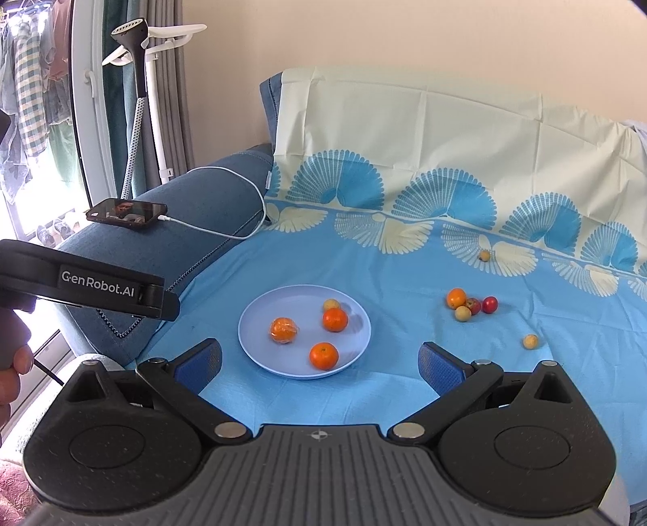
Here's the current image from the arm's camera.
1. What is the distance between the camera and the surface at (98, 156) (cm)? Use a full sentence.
In this image, the depth of the surface at (98, 156) is roughly 88.6 cm.
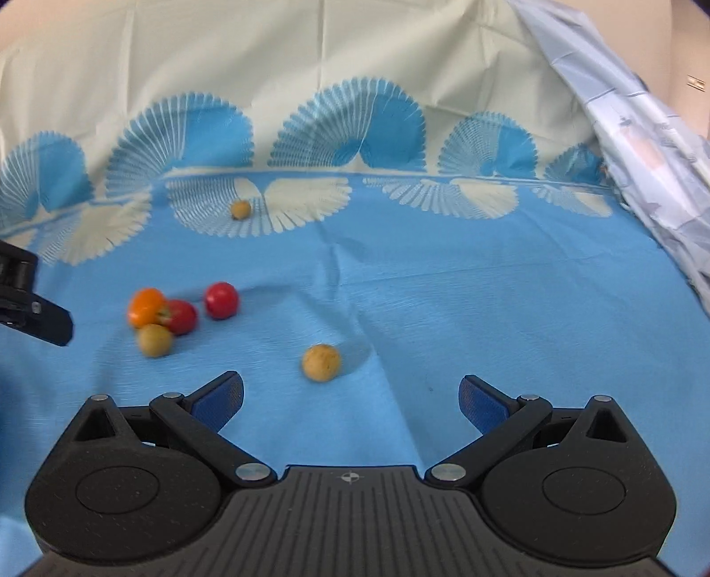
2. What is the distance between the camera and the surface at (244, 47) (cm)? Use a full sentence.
In this image, the depth of the surface at (244, 47) is roughly 38.1 cm.
